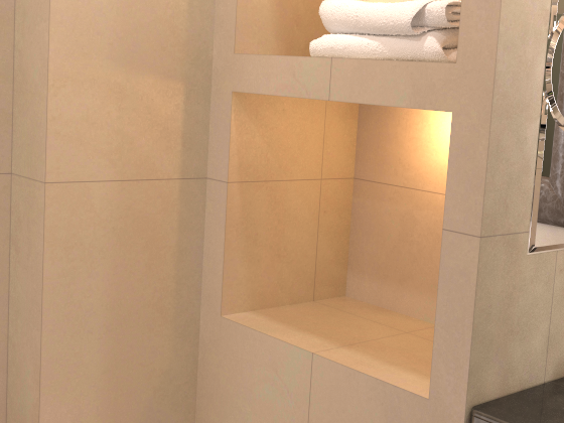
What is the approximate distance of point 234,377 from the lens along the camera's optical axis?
76.5 inches

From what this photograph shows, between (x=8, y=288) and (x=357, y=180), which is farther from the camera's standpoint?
(x=357, y=180)

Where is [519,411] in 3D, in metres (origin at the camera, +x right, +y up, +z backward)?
(0.39, -0.33, -1.43)

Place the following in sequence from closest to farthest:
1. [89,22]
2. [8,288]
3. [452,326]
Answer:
1. [452,326]
2. [89,22]
3. [8,288]

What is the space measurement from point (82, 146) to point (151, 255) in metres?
0.28

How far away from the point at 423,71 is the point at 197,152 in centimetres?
64

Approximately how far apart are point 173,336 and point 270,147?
47cm

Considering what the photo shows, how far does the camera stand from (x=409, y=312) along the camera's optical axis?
204cm

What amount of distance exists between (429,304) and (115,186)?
731 mm

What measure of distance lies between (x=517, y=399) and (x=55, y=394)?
914 millimetres

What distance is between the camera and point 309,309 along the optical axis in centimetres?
206

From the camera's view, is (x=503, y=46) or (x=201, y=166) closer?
(x=503, y=46)

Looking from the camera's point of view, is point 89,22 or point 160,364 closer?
point 89,22

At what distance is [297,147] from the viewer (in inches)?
80.1

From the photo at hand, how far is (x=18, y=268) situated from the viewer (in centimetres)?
186

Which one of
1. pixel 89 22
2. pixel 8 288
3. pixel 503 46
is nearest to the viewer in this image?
pixel 503 46

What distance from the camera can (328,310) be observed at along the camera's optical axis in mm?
2059

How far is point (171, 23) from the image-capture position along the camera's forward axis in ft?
6.13

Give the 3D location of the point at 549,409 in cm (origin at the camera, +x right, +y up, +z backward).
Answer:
(44, -33, -145)

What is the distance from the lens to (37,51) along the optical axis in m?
1.75

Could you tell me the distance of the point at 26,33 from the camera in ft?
5.84

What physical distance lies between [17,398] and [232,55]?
0.83 metres

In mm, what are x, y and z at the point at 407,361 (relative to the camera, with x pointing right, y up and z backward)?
(242, -288, -1712)
